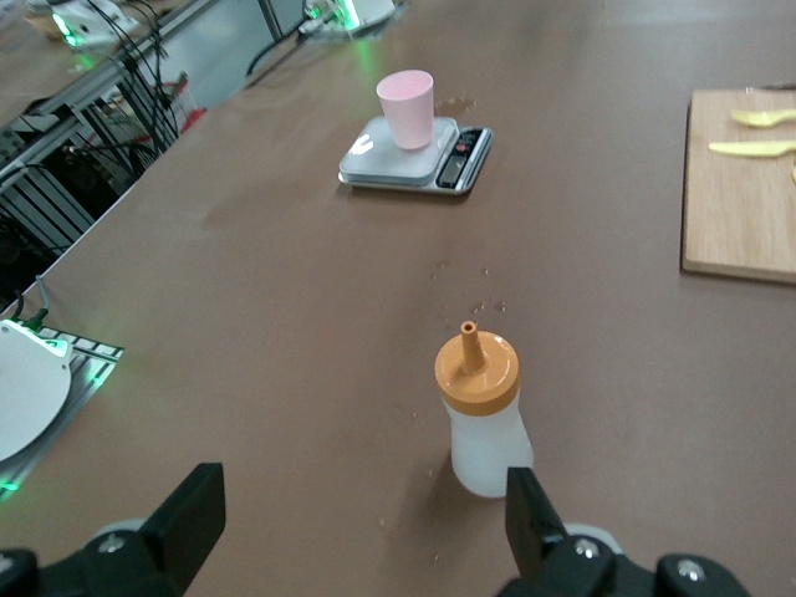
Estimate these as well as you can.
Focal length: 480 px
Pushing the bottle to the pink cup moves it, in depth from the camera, farther
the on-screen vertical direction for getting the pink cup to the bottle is down
